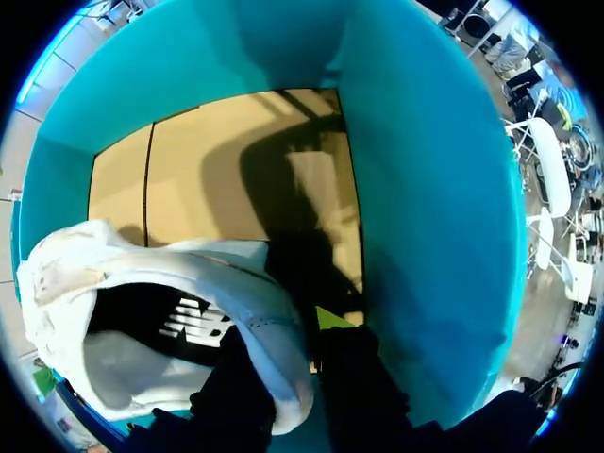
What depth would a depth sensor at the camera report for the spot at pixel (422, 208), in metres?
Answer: 0.074 metres
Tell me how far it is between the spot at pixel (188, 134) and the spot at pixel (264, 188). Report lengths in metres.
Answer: 0.108 metres
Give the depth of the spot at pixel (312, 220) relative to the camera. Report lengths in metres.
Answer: 0.163 metres
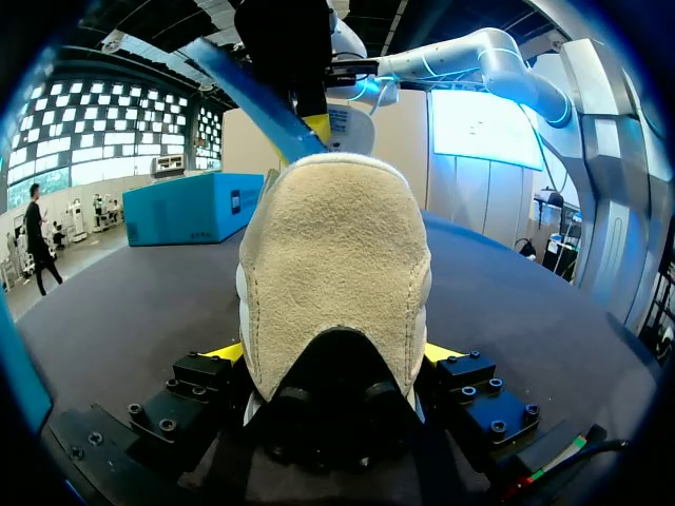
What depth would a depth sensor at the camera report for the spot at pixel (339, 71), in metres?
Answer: 0.134 metres
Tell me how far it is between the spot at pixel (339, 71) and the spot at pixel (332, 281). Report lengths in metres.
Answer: 0.172 metres
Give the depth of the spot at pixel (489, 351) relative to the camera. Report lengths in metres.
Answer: 0.136 metres
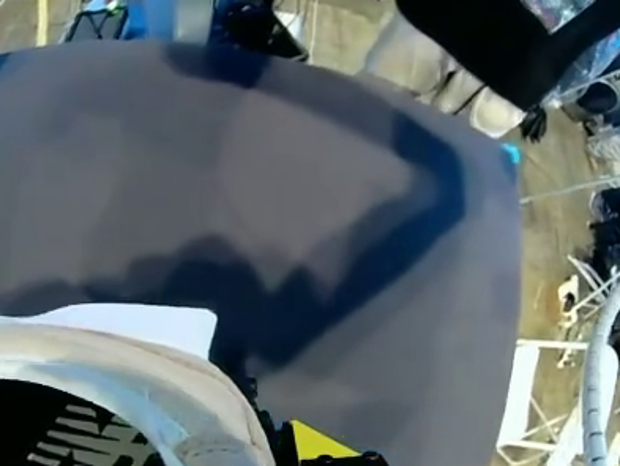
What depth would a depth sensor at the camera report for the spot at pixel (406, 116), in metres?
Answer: 0.532 metres
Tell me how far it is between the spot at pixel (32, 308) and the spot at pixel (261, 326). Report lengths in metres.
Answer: 0.294 metres
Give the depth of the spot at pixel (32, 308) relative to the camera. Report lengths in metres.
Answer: 0.294 metres
